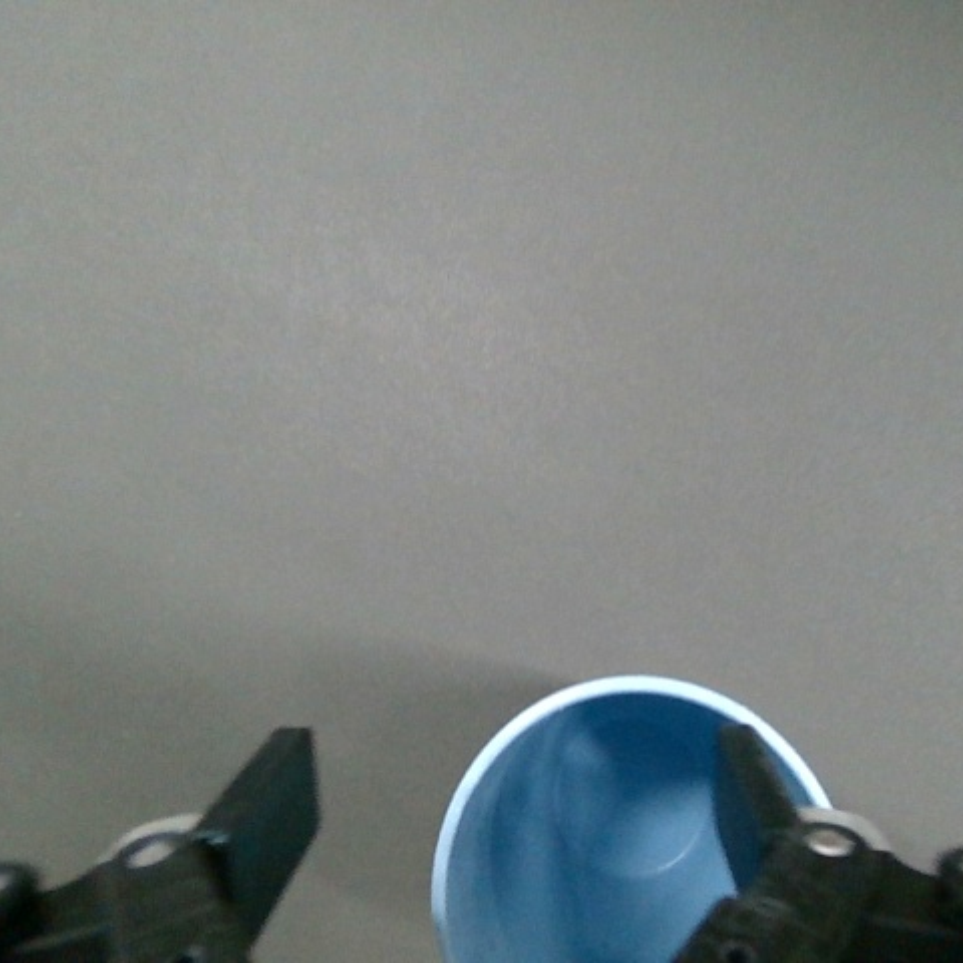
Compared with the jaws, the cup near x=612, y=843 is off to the right.
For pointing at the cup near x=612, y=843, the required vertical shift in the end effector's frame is down.
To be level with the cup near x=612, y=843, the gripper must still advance 0.069 m.
